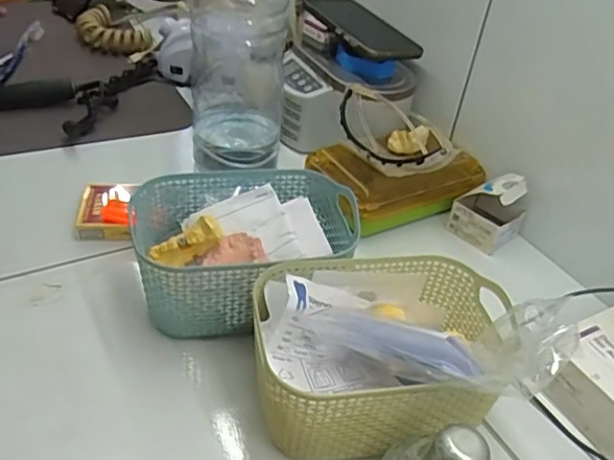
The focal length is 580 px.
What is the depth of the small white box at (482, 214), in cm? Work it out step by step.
Edges: (489, 180), (489, 254)
Real size ≈ 7.4 cm
Size in pixels = 254 - 180 = 74 px
Depth = focal length · real size / size in pixels = 580 · 7.4 / 74 = 58.0 cm
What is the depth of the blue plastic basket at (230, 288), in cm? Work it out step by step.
Edges: (131, 236), (359, 236)
Real size ≈ 18.8 cm
Size in pixels = 359 - 131 = 228 px
Depth = focal length · real size / size in pixels = 580 · 18.8 / 228 = 47.8 cm
